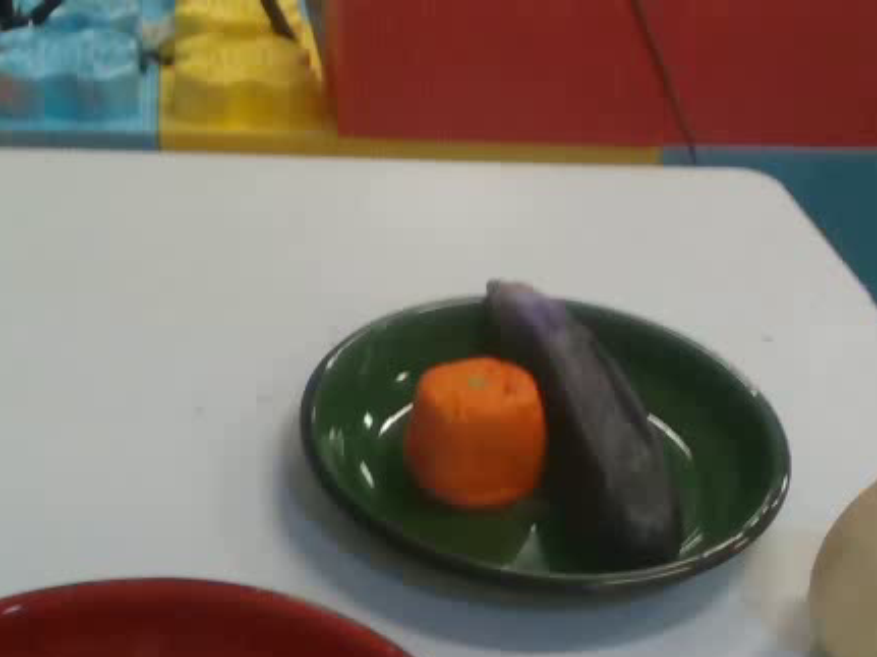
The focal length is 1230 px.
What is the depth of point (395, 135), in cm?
108.9
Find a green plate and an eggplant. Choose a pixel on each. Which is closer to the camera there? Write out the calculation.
Green plate: at (721, 428), depth ≈ 60.5 cm
Eggplant: at (611, 487), depth ≈ 52.1 cm
Comparison: 52.1 < 60.5
Closer to the camera: eggplant
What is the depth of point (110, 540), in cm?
51.3
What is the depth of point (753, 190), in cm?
86.6
